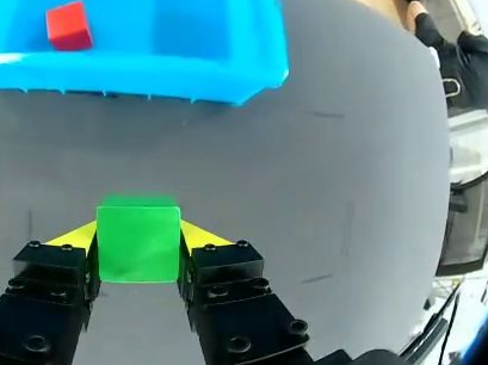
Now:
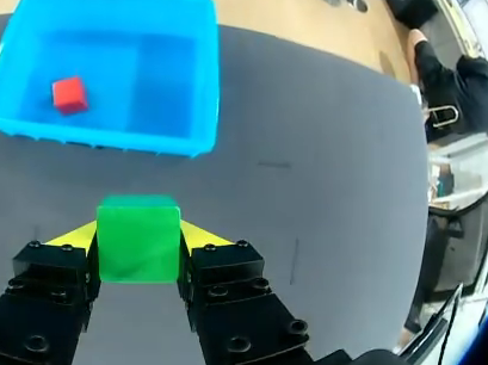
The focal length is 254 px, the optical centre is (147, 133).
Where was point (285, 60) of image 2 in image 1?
[318, 0]
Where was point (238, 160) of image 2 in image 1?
[285, 107]
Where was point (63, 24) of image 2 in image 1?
out of view
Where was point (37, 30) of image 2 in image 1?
out of view
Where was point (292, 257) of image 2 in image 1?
[345, 225]
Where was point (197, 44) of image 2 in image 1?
out of view
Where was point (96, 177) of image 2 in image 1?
[106, 133]
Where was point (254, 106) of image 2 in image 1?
[295, 45]
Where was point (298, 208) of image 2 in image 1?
[350, 166]
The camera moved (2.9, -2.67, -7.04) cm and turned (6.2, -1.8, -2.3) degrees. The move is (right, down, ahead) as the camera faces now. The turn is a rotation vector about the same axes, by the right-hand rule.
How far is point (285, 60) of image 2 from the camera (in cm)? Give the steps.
In image 1: (318, 0)
Lens distortion: too large to triangulate
Depth ≈ 30.3 cm
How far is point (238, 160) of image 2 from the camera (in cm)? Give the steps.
In image 1: (285, 107)
Lens distortion: too large to triangulate
Depth ≈ 26.8 cm
